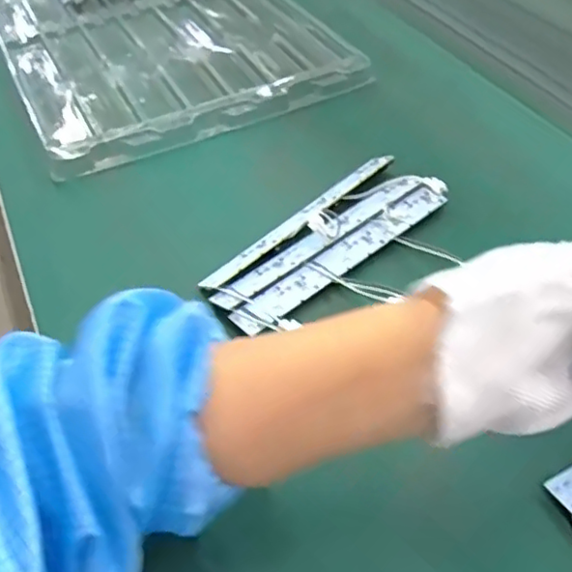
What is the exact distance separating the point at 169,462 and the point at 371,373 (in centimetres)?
9.1

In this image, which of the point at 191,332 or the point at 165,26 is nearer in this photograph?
the point at 191,332

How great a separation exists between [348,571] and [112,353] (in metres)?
0.16

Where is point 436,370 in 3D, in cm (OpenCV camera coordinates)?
(6.0, 3.4, 25.9)

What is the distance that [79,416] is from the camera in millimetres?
249

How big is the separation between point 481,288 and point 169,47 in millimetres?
517

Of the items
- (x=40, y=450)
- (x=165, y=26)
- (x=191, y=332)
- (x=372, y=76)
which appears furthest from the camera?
(x=165, y=26)

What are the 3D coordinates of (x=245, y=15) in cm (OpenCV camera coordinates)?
(-4.5, -29.9, 69.5)

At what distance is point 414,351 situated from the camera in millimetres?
261

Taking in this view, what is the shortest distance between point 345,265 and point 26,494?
0.888ft

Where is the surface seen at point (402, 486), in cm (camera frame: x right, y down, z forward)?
(6.0, 10.4, 33.1)

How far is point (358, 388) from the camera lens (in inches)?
10.47

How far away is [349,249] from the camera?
452mm

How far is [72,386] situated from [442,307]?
0.15 metres

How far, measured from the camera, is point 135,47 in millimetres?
656

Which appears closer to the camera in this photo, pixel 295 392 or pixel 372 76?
pixel 295 392

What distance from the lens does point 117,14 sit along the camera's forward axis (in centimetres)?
70.2

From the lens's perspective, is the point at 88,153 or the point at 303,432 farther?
the point at 88,153

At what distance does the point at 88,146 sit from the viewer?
0.54m

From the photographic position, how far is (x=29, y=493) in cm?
23.4

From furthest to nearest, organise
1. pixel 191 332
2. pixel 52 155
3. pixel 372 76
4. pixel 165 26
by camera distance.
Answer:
pixel 165 26
pixel 372 76
pixel 52 155
pixel 191 332

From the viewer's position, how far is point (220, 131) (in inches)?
22.37

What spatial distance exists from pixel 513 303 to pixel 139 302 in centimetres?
15.9
